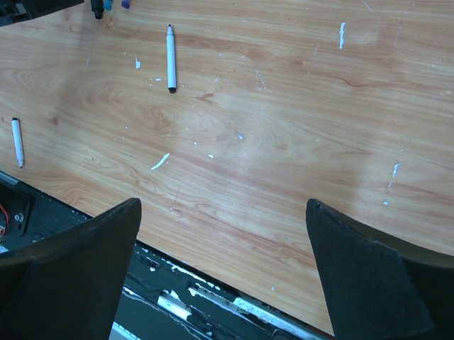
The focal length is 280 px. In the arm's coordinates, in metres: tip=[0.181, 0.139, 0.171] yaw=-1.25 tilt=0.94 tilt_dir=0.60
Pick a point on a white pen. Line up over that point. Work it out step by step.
White pen: at (171, 40)
Going straight down, the gripper lands at: (272, 189)
Error right in the picture ≈ -0.125 m
Error up in the picture ≈ 0.183 m
Picture right, in the arm's axes = (cos(yaw), sin(yaw)) = (cos(-1.25), sin(-1.25)) = (0.315, -0.949)
Picture up, in the arm's axes = (-sin(yaw), cos(yaw)) = (0.949, 0.315)
Move = error right × picture right + error up × picture up = -0.125 × (0.315, -0.949) + 0.183 × (0.949, 0.315) = (0.134, 0.176) m
Target = tip + move = (0.181, 0.139) + (0.134, 0.176) = (0.315, 0.315) m
Length of the move = √(0.134² + 0.176²) = 0.221 m
Lined up before the move (within 0.02 m)? 0.221 ≥ 0.02, so no
